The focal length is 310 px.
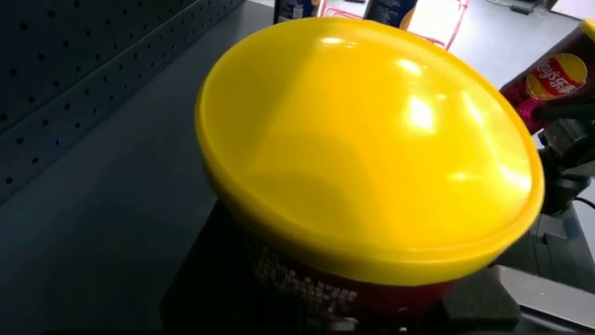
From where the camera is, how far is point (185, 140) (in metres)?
0.332

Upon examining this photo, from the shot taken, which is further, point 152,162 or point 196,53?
point 196,53

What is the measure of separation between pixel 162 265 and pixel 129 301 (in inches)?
1.28

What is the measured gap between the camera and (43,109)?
0.882 feet

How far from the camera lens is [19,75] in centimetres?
24.2

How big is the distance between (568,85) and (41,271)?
1.629ft

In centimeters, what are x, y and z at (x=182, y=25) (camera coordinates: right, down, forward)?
(-15.9, -20.3, 41.9)

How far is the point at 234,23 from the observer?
0.517 m

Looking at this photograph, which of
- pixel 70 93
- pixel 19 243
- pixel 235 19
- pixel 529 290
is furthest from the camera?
pixel 235 19

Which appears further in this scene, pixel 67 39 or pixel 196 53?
pixel 196 53

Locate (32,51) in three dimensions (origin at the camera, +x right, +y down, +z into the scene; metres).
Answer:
(-0.214, -0.097, 0.243)

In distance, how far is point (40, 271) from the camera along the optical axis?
0.229 m

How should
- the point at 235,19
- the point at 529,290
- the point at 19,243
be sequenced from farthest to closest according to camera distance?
1. the point at 235,19
2. the point at 529,290
3. the point at 19,243

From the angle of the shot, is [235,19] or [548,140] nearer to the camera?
[548,140]

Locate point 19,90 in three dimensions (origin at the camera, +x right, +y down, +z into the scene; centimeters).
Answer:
(-22.6, -6.6, 24.5)

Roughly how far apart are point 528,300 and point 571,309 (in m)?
0.046

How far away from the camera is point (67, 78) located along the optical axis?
28.0 centimetres

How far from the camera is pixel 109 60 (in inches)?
12.52

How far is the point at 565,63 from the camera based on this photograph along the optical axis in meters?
0.300

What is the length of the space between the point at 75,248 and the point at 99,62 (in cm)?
18.5

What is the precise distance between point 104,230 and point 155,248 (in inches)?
1.89

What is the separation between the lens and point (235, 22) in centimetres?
51.9

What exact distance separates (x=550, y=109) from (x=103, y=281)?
453 mm
